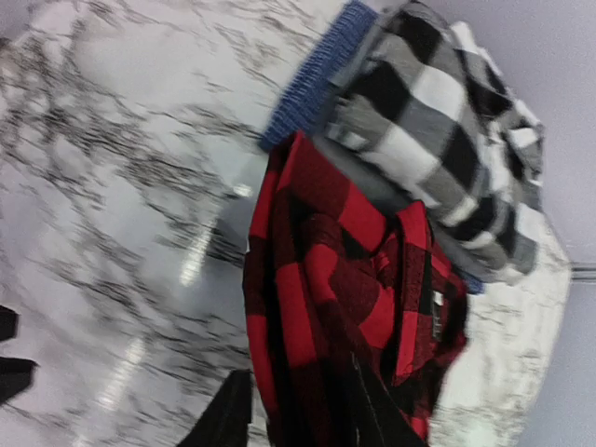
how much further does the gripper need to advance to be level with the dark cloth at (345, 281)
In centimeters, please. about 4.4 cm
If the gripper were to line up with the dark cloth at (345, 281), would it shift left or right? right
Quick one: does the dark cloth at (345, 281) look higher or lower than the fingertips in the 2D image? higher
